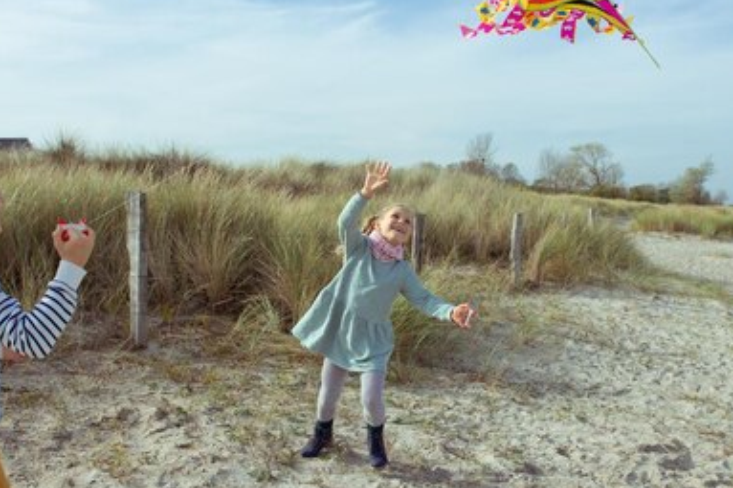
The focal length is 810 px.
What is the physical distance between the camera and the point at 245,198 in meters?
9.51

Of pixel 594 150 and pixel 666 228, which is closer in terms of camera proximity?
pixel 666 228

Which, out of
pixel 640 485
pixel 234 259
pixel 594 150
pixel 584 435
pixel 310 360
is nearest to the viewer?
pixel 640 485

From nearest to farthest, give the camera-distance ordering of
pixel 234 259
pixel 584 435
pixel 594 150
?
pixel 584 435, pixel 234 259, pixel 594 150

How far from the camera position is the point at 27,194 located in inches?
312

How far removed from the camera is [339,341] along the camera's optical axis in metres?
4.47

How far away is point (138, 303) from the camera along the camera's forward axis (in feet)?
21.6

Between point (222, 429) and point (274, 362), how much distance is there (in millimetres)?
1497

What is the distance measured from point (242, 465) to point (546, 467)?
1845 millimetres

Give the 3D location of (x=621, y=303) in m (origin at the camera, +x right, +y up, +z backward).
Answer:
(3.49, -0.81, -10.92)

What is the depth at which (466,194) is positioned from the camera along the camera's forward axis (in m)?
16.5

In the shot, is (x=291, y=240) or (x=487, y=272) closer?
(x=291, y=240)

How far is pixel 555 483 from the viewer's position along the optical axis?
15.2 feet

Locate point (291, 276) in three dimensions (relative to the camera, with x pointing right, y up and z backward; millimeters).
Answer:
(-707, -315, -7782)

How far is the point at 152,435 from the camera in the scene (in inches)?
196

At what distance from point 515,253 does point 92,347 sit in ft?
20.7

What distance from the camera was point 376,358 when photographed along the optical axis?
437 centimetres

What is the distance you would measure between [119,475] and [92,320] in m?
2.81

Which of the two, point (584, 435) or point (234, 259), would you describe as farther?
point (234, 259)

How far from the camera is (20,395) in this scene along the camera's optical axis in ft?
17.9

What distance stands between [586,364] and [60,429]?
4.80m

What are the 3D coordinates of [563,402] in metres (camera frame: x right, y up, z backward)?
(1.59, -1.28, -6.40)

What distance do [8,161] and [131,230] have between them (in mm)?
6689
